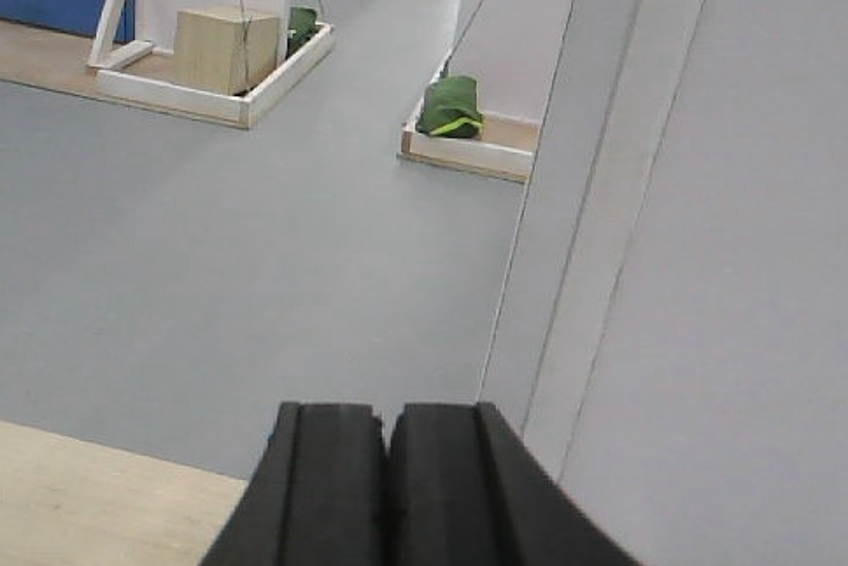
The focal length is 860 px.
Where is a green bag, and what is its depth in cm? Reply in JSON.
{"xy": [451, 114], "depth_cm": 280.6}
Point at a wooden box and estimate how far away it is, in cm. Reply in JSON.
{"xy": [209, 62], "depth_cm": 290.9}
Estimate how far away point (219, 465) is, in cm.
148.4
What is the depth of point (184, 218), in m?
2.280
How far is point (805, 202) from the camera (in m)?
0.471
